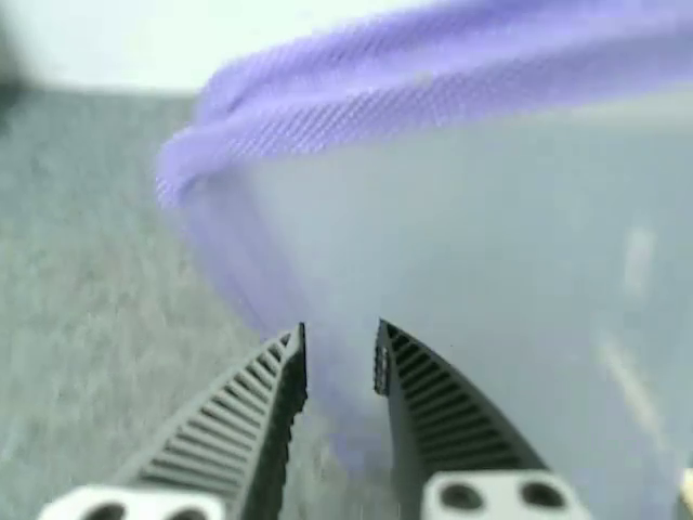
- Estimate the distance between the camera and the spot at pixel 611,297. (Unit: cm) A rough figure will do. Number only.
= 28
- In this picture, how far from the camera is the spot at pixel 173,342 (cm)? A rough figure will do. Number only.
= 29
- depth from camera for the spot at pixel 60,241
(Unit: cm) A rough figure will do. Number only.
= 32
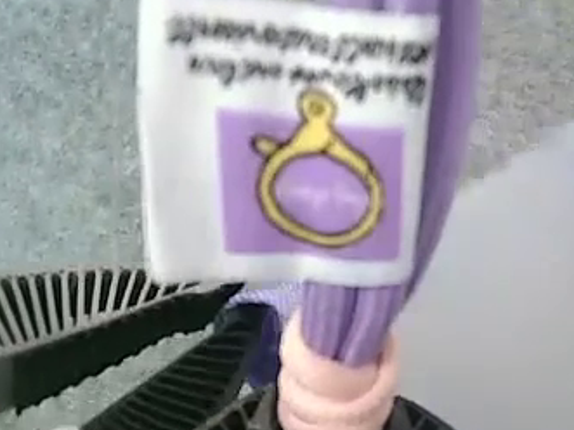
- Estimate the distance between the camera and the spot at pixel 429,103. (Unit: cm) A rough figure will do. Number only.
= 9
- In this picture, how far from the camera is the spot at pixel 307,61 (cm)? A rough figure will do. Number only.
= 8
- depth from camera for the spot at pixel 496,311
(Unit: cm) A rough figure will do. Number only.
= 34
